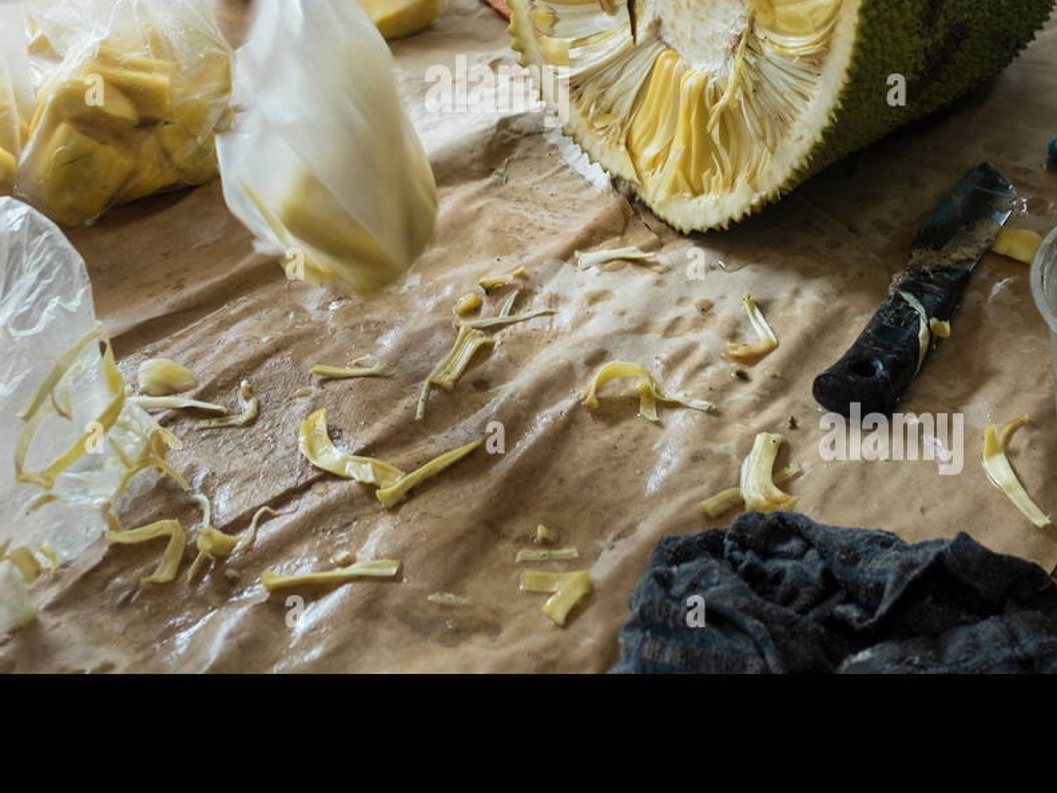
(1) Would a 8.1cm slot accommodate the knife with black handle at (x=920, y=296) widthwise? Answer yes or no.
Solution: yes
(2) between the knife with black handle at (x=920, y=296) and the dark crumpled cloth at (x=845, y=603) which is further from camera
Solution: the knife with black handle
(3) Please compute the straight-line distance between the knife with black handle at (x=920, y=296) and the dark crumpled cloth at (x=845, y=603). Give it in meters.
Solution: 0.247m
